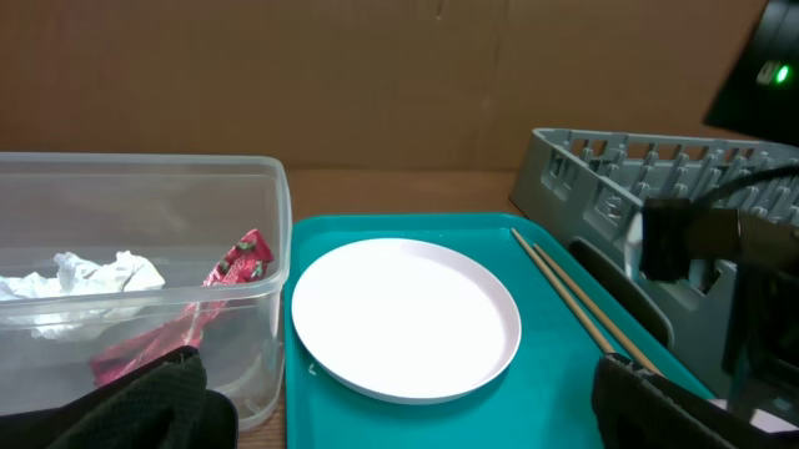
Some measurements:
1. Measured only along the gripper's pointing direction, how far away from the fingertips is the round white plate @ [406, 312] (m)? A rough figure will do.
0.21 m.
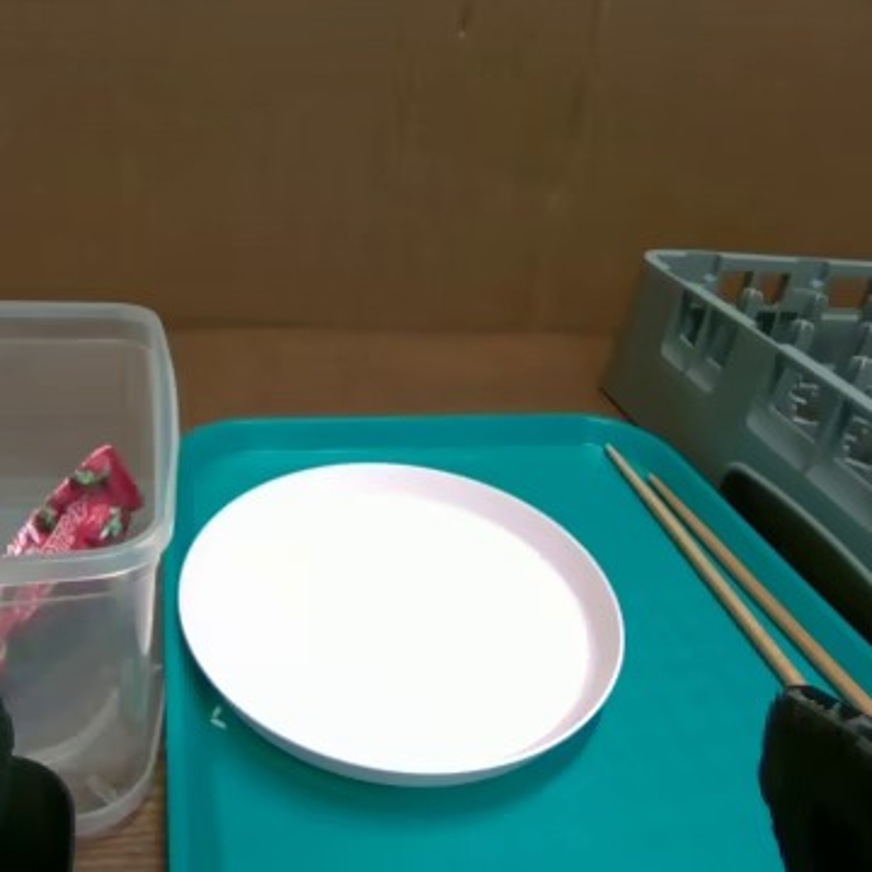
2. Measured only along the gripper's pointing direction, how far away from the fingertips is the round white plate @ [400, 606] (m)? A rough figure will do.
0.21 m.
